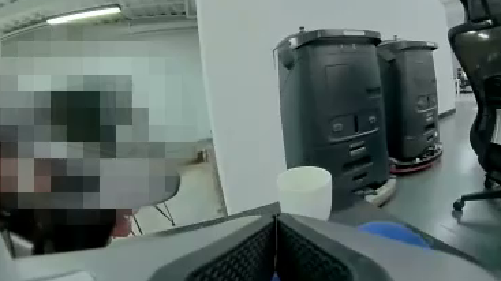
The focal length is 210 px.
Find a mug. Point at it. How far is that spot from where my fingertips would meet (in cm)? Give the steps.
Where the fingertips would meet: at (267, 211), depth ≈ 10.7 cm
Mug: at (306, 193), depth ≈ 25.8 cm
Forward = object depth − fingertip depth = 25.8 − 10.7 = 15.1 cm
Right of the fingertips ≈ 4.0 cm
Down from the fingertips ≈ 4.9 cm
Distance = √(forward² + right² + down²) = √(15.1² + 4.0² + 4.9²) = 16.4 cm
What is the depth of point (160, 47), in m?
3.334
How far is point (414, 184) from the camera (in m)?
1.272
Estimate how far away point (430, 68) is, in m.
1.426
